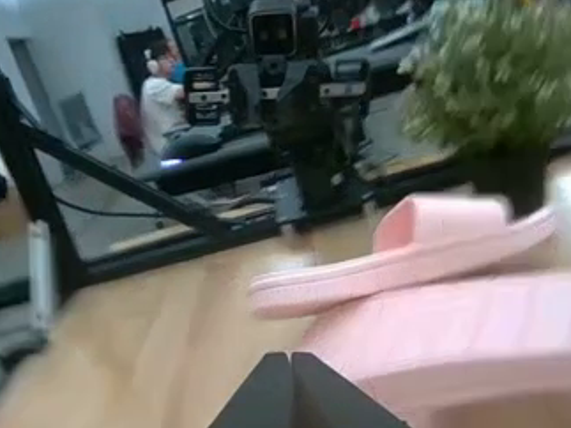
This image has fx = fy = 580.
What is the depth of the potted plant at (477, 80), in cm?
50.6
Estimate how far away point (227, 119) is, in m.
0.589
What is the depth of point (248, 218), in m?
0.807
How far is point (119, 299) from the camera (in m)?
0.730
